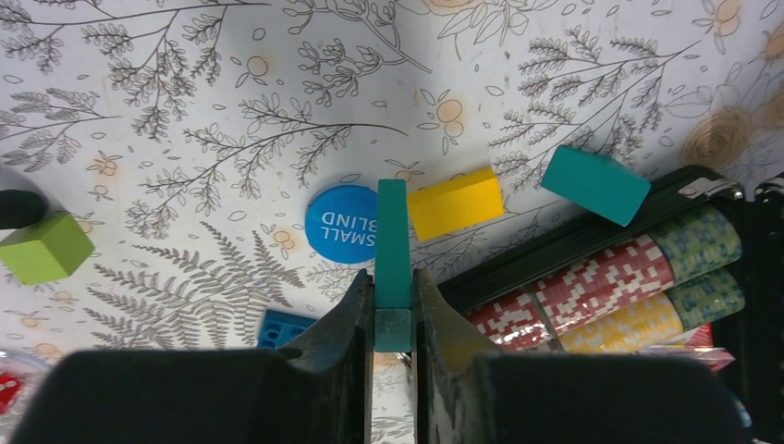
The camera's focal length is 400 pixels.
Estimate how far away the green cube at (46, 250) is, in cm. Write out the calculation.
Physical size ≈ 3.0 cm
Endpoints: (36, 224), (57, 279)
Size in the image = sqrt((57 - 36)^2 + (279 - 224)^2) = 59 px
Depth = focal length * physical size / size in the image = 400 * 3.0 / 59 = 20.3 cm
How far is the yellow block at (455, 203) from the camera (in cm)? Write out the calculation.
Physical size ≈ 2.7 cm
Endpoints: (448, 182), (463, 227)
Size in the image = sqrt((463 - 448)^2 + (227 - 182)^2) = 47 px
Depth = focal length * physical size / size in the image = 400 * 2.7 / 47 = 23.0 cm
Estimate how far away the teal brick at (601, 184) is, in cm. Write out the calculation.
Physical size ≈ 5.0 cm
Endpoints: (551, 159), (640, 204)
Size in the image = sqrt((640 - 551)^2 + (204 - 159)^2) = 100 px
Depth = focal length * physical size / size in the image = 400 * 5.0 / 100 = 20.0 cm
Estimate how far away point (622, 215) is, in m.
0.207
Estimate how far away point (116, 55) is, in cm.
17.5
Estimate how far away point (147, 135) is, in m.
0.194
